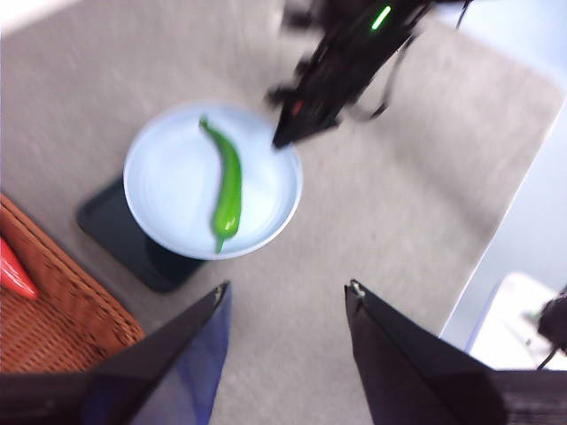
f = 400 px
less depth (the spot at pixel (103, 79) vs the plate near (167, 169)) ... the plate near (167, 169)
less depth (the spot at pixel (44, 259) vs the spot at pixel (179, 125)) ... the spot at pixel (44, 259)
less depth (the spot at pixel (18, 276) vs the spot at pixel (320, 169)) ... the spot at pixel (18, 276)
the spot at pixel (384, 275) z distance from camera ... 20.0 in
d(the spot at pixel (18, 276), the plate near (167, 169)) ... 7.6 in
the spot at pixel (148, 266) depth from viewpoint ... 18.5 in
